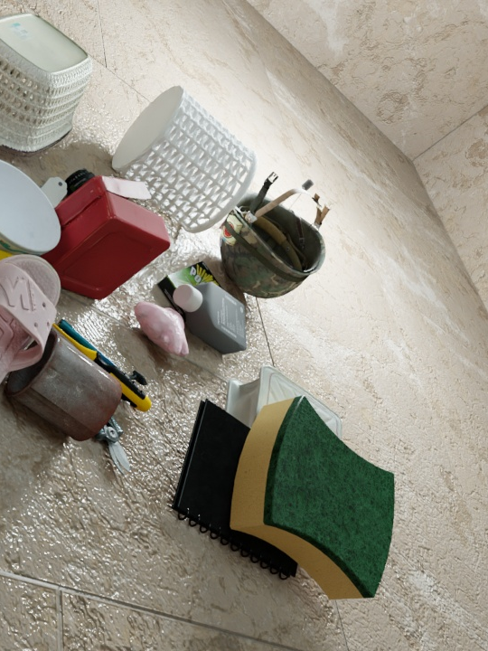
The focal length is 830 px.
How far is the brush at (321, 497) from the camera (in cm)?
115.4
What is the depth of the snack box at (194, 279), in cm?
140.6
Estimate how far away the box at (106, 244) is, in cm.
113.3
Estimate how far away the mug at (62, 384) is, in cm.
97.3
